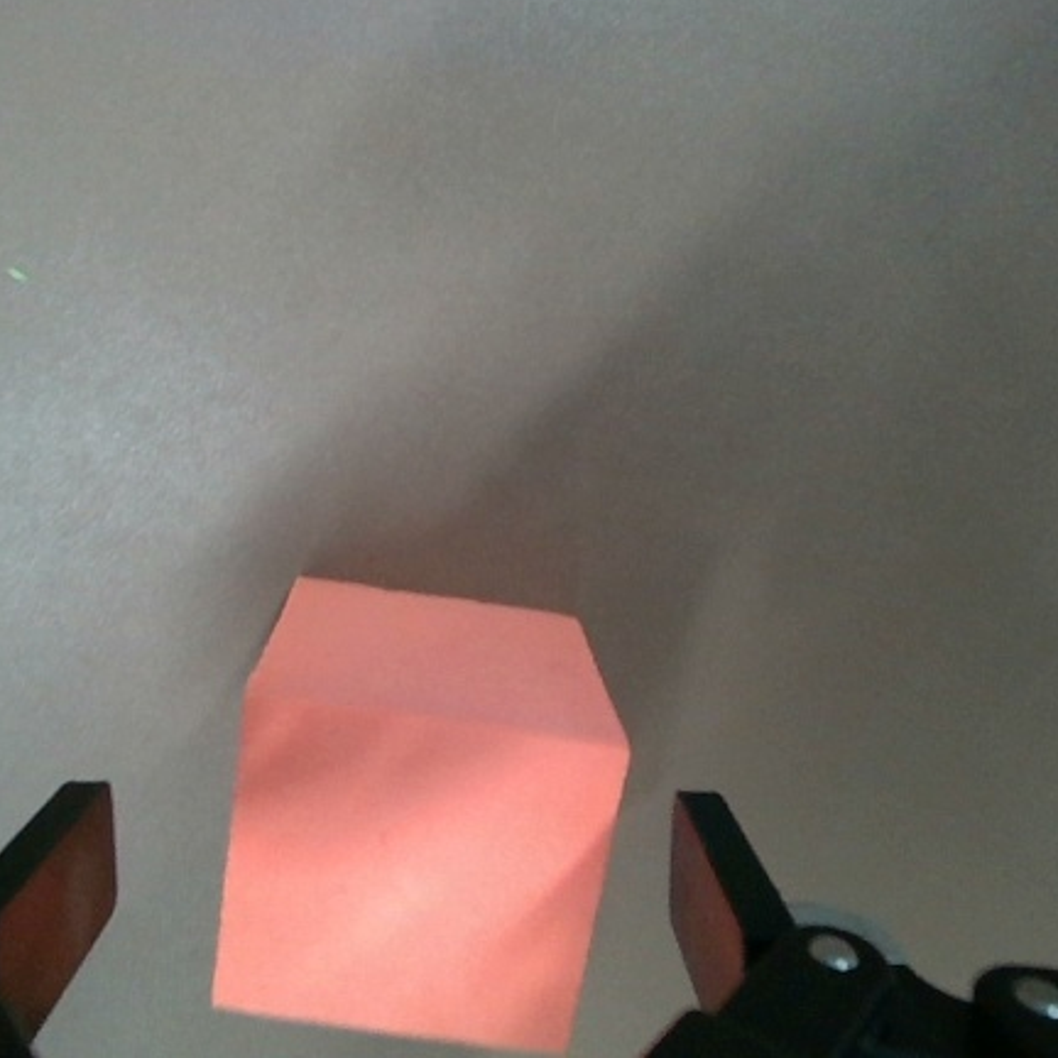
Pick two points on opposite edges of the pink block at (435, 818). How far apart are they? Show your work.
True size ≈ 6.1 cm
Opposite edges: (237, 790), (608, 843)
Size in pixels = √((608 − 237)² + (843 − 790)²) = 375 px
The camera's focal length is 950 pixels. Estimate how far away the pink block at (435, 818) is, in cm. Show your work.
Depth = focal length × true size ÷ size in pixels = 950 × 6.1 ÷ 375 = 15.5 cm
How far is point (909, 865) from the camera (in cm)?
22.7
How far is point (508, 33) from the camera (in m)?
0.185
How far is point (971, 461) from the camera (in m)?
0.207
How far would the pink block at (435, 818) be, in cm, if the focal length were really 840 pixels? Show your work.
Depth = focal length × true size ÷ size in pixels = 840 × 6.1 ÷ 375 = 13.7 cm
